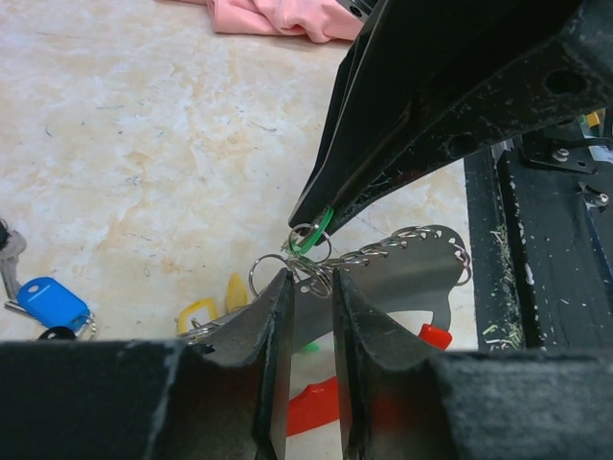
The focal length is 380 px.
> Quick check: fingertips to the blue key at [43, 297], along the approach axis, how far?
about 0.029 metres
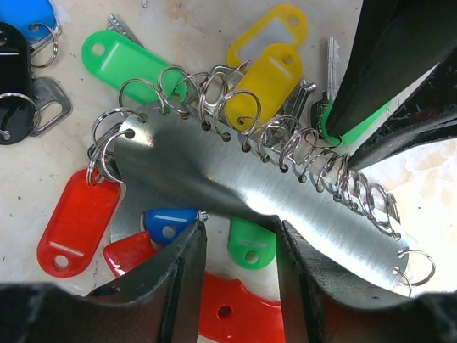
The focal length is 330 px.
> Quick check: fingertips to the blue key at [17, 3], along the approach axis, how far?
about 0.062 metres
